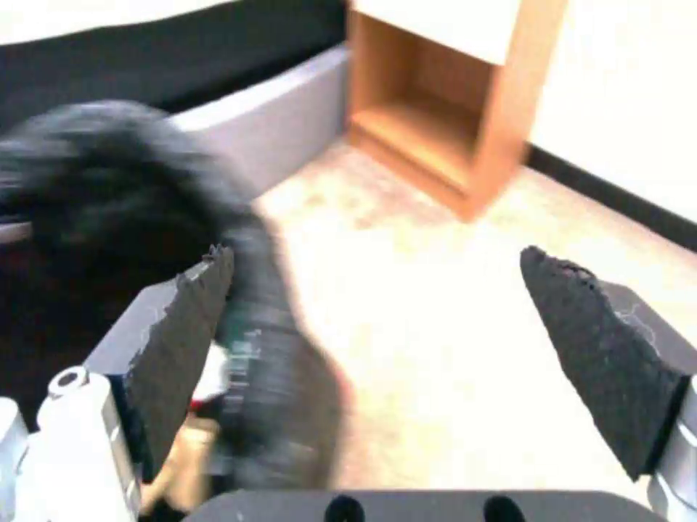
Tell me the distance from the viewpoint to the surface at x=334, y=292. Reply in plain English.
It's 69.2 cm away.

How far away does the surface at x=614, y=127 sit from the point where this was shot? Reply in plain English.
I'd estimate 83.9 cm.

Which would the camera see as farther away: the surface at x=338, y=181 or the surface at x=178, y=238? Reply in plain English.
the surface at x=338, y=181

